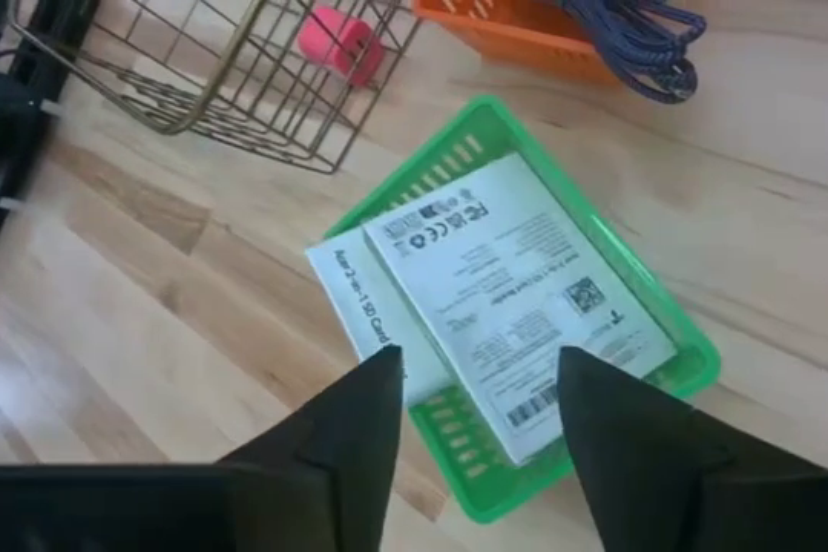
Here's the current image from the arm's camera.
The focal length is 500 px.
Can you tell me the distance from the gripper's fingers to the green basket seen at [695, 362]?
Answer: My estimate: 120 mm.
